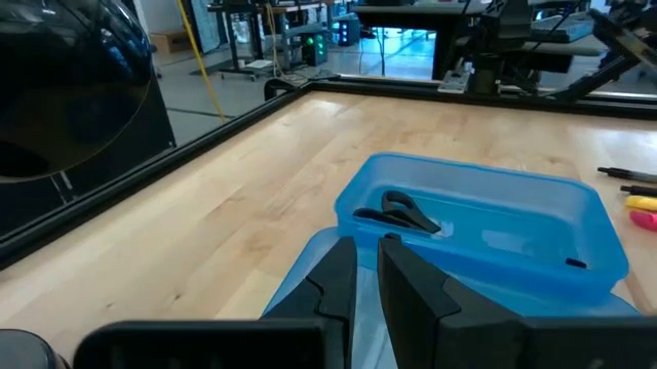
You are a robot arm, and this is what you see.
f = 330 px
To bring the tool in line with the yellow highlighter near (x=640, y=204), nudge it right.
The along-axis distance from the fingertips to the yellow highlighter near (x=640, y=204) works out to 8.6 inches.
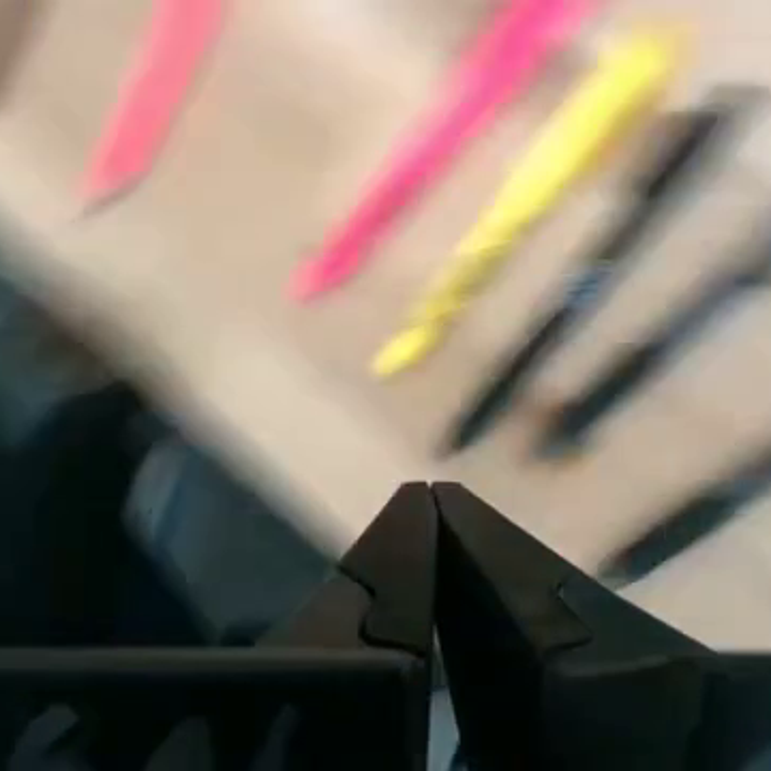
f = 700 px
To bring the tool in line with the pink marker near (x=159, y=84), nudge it left.
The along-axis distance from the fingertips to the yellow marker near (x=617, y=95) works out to 5.1 inches.
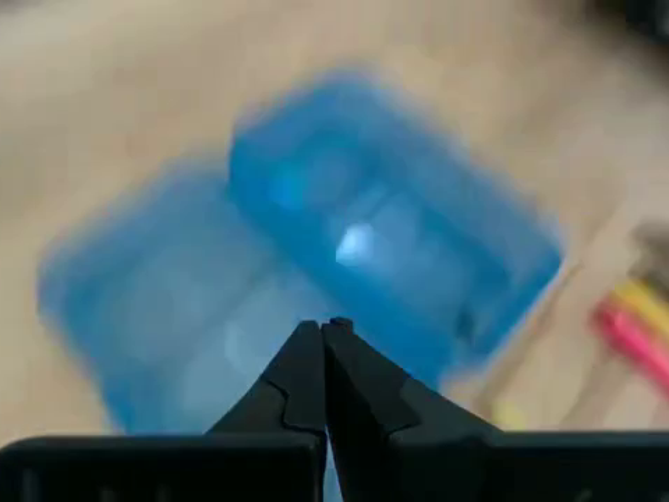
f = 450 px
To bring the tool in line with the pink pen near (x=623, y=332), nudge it right.
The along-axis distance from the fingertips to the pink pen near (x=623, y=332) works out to 6.7 inches.
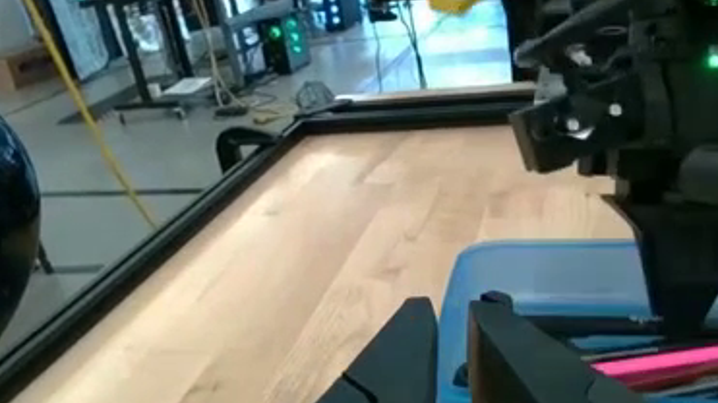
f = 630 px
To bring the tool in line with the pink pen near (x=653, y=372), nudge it right.
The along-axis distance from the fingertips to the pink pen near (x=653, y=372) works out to 6.3 inches.
